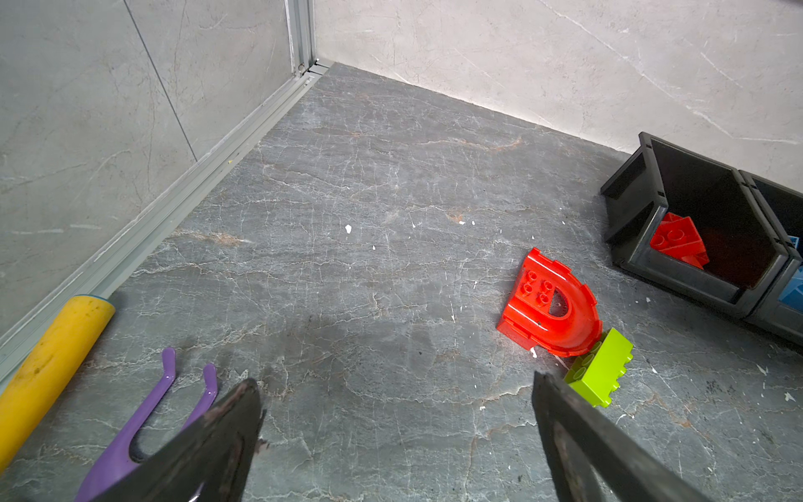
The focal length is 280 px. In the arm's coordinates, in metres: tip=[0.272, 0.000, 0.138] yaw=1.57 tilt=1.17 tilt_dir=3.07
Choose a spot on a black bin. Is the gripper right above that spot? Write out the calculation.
Black bin: pixel (732, 229)
Where the gripper would land: (370, 445)
Error right in the picture ≈ 0.383 m
Error up in the picture ≈ 0.178 m
Picture right, in the arm's axes = (cos(yaw), sin(yaw)) = (cos(1.57), sin(1.57)) = (0.001, 1.000)
Picture up, in the arm's axes = (-sin(yaw), cos(yaw)) = (-1.000, 0.001)
Move = error right × picture right + error up × picture up = 0.383 × (0.001, 1.000) + 0.178 × (-1.000, 0.001) = (-0.178, 0.383) m
Target = tip + move = (0.272, 0.000) + (-0.178, 0.383) = (0.094, 0.383) m
Distance to move = √((-0.178)² + 0.383²) = 0.422 m
Lined up (within 0.02 m)? 0.422 ≥ 0.02, so no
